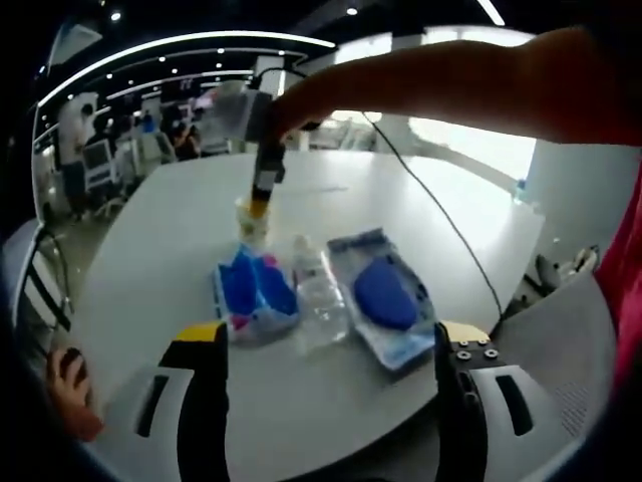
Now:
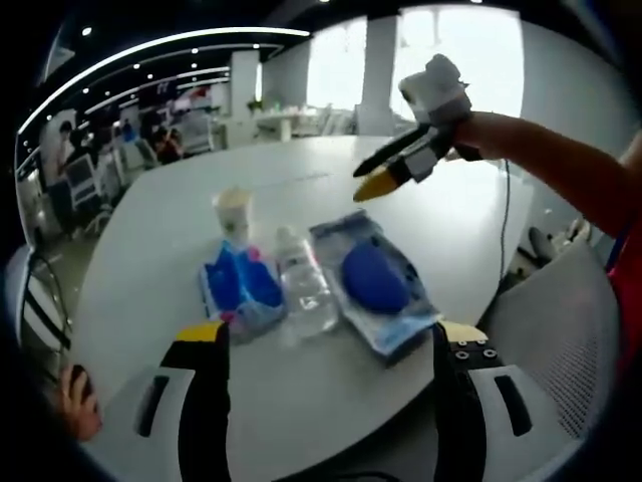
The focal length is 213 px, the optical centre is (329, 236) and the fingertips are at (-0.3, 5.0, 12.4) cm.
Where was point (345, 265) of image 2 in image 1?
[360, 280]
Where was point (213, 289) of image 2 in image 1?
[226, 291]
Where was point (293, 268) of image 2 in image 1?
[310, 279]
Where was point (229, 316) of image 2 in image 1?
[242, 320]
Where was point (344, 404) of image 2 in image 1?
[349, 414]
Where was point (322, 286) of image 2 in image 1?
[337, 299]
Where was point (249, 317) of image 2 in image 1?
[262, 323]
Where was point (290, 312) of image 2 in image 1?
[303, 322]
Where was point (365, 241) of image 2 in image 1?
[381, 259]
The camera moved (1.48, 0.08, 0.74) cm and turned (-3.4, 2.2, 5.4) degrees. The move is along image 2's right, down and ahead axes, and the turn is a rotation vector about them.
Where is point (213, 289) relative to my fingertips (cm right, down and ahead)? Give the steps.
Match in image 1: (226, 291)
Lens distortion: too large to triangulate
Estimated depth ≈ 25.5 cm
Right of the camera ≈ -16.0 cm
Down from the camera ≈ 7.3 cm
From the fingertips = (right, down, depth) − fingertips = (-16.0, 7.3, 25.5) − (-0.3, 5.0, 12.4) = (-15.7, 2.3, 13.1) cm
If I closed now, would that point be between the fingertips? no
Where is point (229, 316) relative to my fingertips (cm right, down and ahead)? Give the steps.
Match in image 1: (242, 320)
Lens distortion: too large to triangulate
Estimated depth ≈ 22.6 cm
Right of the camera ≈ -12.3 cm
Down from the camera ≈ 9.8 cm
From the fingertips = (right, down, depth) − fingertips = (-12.3, 9.8, 22.6) − (-0.3, 5.0, 12.4) = (-12.0, 4.8, 10.2) cm
If I closed now, would that point be between the fingertips? no
